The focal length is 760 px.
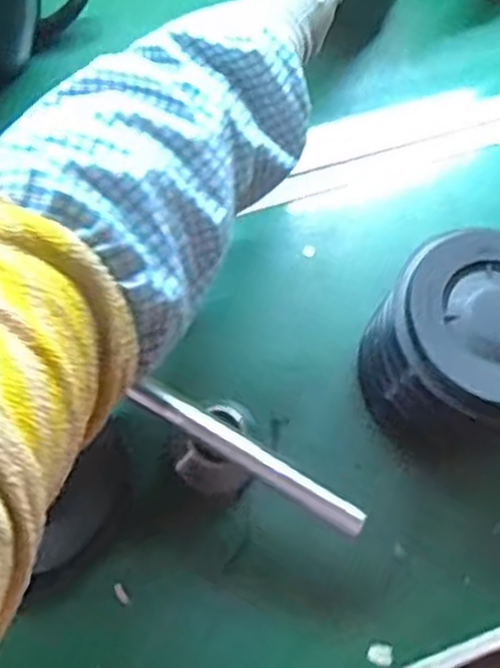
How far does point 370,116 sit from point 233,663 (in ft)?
1.414

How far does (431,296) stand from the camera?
1.544 ft

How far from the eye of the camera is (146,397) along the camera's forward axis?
1.608 ft

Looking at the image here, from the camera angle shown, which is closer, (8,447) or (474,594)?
(8,447)

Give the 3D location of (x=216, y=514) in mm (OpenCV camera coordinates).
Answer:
(-22, 114, 543)

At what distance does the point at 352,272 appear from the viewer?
1.960 feet

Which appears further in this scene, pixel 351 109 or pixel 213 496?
pixel 351 109

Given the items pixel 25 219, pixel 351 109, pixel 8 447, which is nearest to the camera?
pixel 8 447

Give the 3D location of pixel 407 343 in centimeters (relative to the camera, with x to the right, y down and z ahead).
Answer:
(9.4, 0.3, 46.9)

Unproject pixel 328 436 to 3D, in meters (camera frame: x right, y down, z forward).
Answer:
(0.055, 0.068, 0.566)

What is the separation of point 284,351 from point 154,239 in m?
0.254

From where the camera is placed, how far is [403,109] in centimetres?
66.7

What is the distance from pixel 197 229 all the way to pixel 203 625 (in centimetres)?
28.3

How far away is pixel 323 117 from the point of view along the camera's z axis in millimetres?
650

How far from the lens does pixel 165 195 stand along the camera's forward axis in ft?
1.127

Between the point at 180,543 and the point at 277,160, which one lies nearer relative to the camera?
the point at 277,160

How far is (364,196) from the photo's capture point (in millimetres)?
622

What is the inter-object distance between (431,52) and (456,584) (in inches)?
17.42

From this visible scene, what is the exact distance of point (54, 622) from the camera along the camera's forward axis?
0.519 metres

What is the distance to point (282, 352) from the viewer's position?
1.890 ft

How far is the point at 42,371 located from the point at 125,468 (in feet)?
0.882

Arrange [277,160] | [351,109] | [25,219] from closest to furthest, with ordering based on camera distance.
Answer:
[25,219]
[277,160]
[351,109]

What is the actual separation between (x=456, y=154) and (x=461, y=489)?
0.277 metres
